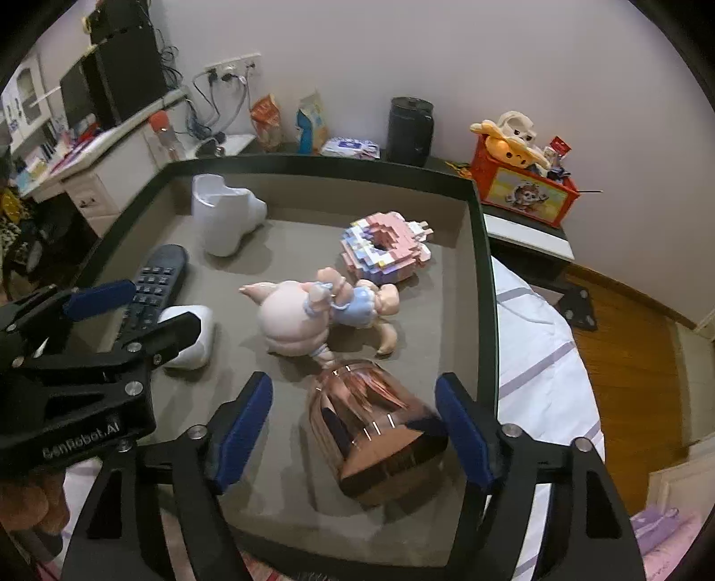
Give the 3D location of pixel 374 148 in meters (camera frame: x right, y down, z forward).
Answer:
(0.076, -0.541, 0.835)

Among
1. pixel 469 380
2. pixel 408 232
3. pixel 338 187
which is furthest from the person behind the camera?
pixel 338 187

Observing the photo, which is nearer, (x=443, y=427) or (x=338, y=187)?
(x=443, y=427)

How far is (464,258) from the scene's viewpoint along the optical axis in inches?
6.88

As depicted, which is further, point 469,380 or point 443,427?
point 469,380

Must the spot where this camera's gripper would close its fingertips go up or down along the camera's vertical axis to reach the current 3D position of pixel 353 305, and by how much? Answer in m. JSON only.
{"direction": "up", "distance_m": 0.037}

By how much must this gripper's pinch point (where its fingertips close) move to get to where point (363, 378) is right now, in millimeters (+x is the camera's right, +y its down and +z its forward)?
(3, -5, -13)

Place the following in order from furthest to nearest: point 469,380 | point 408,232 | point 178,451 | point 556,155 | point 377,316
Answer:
point 556,155, point 408,232, point 377,316, point 469,380, point 178,451

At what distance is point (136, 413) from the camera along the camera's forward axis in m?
0.067

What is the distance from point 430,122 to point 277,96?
0.556 metres

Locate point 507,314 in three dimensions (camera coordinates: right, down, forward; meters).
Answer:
(0.113, 0.006, 0.178)

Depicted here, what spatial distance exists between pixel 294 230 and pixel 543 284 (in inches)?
33.42

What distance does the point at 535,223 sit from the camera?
701mm

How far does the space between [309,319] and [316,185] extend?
124 millimetres

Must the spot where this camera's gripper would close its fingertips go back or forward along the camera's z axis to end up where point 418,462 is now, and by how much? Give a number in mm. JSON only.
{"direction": "back", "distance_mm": 36}

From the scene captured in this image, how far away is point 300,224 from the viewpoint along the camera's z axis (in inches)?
8.68

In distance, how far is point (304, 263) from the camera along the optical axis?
19.9cm

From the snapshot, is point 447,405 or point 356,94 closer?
point 447,405

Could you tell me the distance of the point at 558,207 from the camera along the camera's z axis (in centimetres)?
63.7

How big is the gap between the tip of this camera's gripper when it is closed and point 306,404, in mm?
38

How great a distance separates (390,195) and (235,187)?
13.5 cm

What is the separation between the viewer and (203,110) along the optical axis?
79.6 centimetres

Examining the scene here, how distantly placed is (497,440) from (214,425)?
8.8 cm

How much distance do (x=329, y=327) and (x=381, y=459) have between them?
73 mm

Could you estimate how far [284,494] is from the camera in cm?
12.0

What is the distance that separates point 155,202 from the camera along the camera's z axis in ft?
0.653

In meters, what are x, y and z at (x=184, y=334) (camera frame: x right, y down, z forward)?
(-0.085, 0.014, 0.120)
